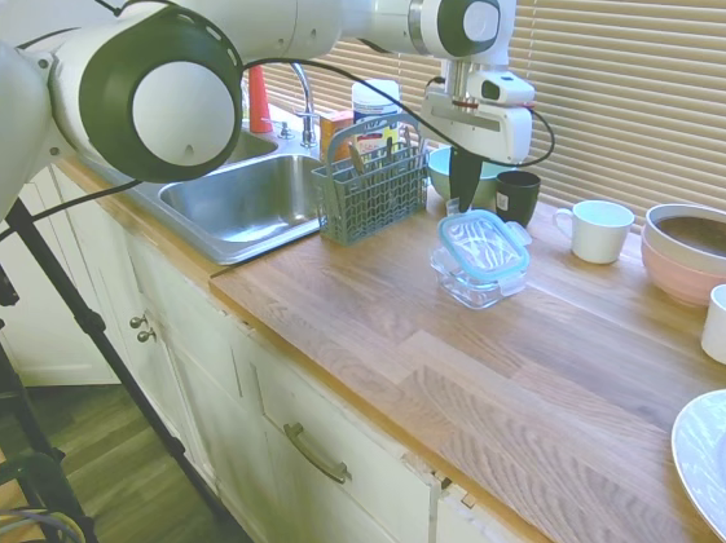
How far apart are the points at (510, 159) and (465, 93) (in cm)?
11.1
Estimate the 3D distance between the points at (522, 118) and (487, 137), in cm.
5.8
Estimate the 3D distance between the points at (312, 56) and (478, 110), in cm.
30.5
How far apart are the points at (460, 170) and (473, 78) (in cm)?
14.5
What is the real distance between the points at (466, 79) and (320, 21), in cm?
29.2
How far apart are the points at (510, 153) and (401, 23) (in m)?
0.216
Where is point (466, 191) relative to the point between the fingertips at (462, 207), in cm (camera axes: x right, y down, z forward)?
0.3, -2.2, -2.9
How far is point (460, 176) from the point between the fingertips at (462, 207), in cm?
5.3
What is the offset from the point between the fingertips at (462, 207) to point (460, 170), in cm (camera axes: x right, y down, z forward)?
-0.7, -5.6, -2.7
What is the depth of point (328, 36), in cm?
45.7
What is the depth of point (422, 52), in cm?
63.9
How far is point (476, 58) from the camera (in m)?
0.672
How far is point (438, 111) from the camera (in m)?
0.780
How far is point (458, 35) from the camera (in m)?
0.593
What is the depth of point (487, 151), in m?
0.713
